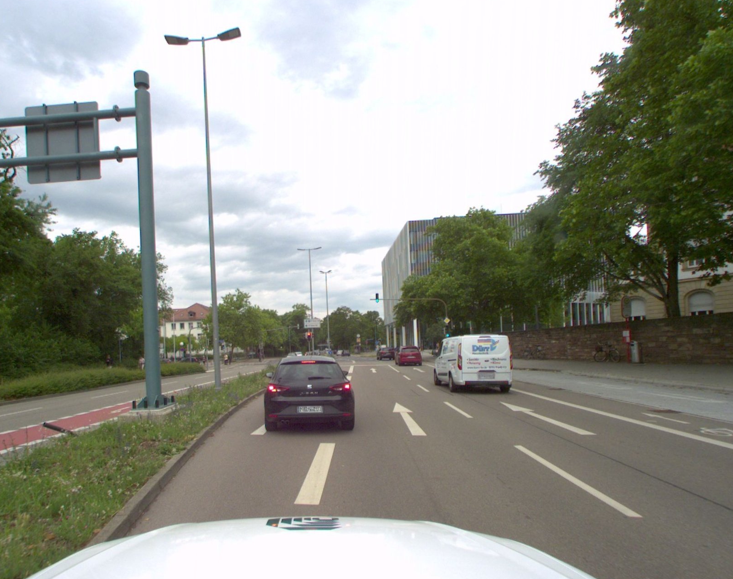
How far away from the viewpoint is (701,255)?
2228 centimetres

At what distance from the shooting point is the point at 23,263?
24793 millimetres

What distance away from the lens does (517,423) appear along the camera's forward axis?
9346 mm

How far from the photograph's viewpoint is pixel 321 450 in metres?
6.65

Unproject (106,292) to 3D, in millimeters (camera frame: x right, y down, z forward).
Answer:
(-22046, 85, 34788)

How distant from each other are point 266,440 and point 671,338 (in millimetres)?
23689

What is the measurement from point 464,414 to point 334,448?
454cm

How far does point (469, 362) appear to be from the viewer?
48.8ft

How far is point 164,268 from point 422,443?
52.7 metres

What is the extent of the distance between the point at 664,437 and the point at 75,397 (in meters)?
20.1

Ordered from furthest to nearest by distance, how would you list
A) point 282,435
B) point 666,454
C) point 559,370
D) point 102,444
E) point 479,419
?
point 559,370, point 479,419, point 282,435, point 666,454, point 102,444

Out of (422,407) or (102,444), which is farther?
(422,407)

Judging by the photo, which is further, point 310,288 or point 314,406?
point 310,288

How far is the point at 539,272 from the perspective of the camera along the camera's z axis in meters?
29.1

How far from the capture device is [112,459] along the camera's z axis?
16.7 feet

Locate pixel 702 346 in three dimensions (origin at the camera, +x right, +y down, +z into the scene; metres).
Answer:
(14.96, 2.78, 22.73)

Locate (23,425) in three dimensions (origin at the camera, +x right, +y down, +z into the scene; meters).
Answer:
(-8.51, 3.27, 9.47)

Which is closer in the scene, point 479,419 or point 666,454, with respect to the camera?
point 666,454

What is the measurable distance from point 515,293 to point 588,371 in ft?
94.9

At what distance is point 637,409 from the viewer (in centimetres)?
1154

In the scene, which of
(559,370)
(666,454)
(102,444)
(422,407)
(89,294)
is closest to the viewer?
(102,444)

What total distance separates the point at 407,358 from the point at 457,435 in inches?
1072

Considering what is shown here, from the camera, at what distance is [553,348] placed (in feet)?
109
